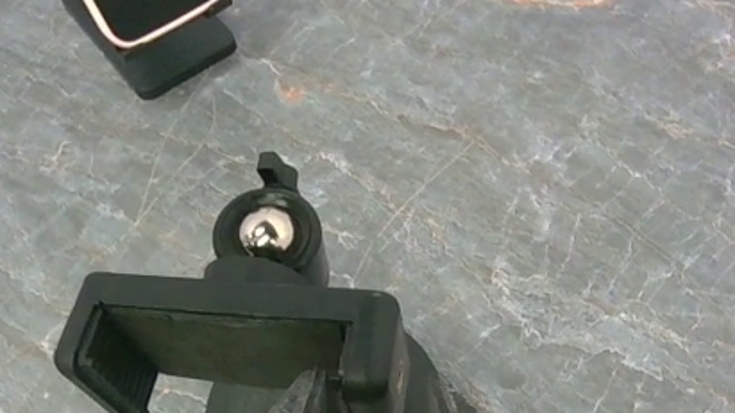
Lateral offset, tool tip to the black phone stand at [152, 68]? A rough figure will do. Left by 5 in
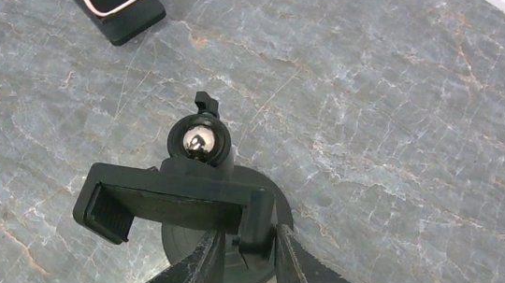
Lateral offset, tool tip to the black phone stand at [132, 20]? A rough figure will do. Left by 5 in
